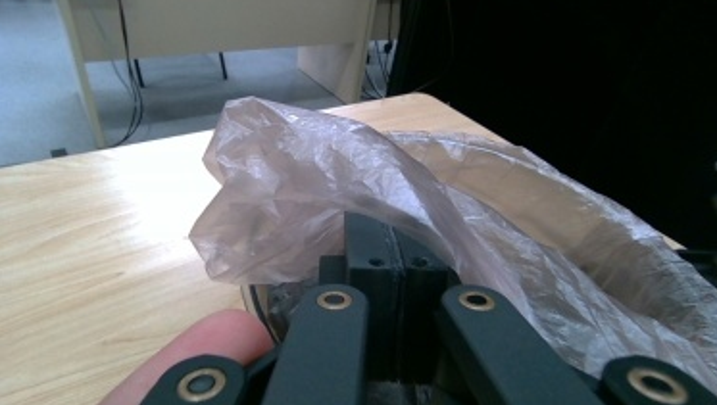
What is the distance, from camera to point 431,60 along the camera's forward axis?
1.45 m

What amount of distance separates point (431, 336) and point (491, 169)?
0.437 feet

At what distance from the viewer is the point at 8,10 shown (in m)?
2.47

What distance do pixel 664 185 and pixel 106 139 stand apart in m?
1.76

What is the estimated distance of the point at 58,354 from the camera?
254 mm

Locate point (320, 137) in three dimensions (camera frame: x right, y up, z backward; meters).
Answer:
(-0.015, 0.025, -0.161)

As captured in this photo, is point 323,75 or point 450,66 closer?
point 450,66

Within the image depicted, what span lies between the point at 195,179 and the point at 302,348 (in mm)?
392

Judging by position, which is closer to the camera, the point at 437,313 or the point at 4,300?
the point at 437,313

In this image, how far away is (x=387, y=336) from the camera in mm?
83

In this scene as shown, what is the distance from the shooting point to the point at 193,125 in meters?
1.73

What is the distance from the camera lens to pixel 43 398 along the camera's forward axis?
0.23m

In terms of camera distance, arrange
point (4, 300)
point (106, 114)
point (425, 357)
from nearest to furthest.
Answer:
point (425, 357), point (4, 300), point (106, 114)

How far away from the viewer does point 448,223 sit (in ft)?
0.39

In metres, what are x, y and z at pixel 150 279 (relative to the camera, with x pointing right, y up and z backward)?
(-0.159, -0.059, -0.311)

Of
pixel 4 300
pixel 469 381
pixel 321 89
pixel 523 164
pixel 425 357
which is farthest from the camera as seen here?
pixel 321 89

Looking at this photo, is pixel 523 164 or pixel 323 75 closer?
pixel 523 164

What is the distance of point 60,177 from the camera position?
0.39m

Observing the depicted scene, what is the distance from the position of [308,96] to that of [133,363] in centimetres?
198.6

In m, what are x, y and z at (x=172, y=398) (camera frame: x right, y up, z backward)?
(-0.024, -0.025, -0.052)

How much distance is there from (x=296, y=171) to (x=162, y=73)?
2.26 meters

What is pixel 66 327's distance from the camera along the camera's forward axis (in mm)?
269

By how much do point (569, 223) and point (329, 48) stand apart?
2093 millimetres
